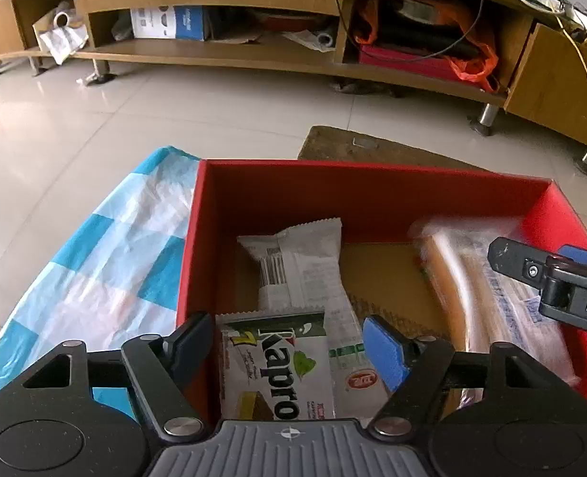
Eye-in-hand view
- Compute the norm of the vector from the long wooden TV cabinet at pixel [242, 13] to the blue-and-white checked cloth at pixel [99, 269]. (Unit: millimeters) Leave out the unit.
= 887
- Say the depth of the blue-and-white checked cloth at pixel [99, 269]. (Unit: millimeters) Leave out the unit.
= 235
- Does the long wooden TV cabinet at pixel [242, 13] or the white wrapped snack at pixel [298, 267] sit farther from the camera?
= long wooden TV cabinet
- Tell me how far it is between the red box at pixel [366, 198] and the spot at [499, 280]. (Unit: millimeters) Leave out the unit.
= 112
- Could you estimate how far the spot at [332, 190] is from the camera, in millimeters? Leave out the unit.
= 238
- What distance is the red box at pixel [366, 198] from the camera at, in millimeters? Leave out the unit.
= 244
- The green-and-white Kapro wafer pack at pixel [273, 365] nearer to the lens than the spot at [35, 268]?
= yes
